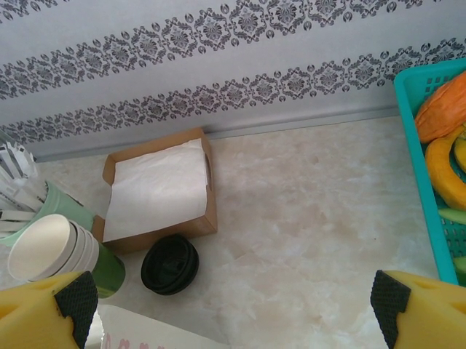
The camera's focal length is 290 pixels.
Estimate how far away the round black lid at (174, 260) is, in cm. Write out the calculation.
Real size ≈ 8.6 cm
Edges: (151, 290), (189, 242)
Size in the image = √((189 - 151)² + (290 - 242)²) = 61 px
Depth = focal length · real size / size in the image = 290 · 8.6 / 61 = 40.9 cm
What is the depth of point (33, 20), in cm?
48.0
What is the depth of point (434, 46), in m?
0.45
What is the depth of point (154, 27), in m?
0.47
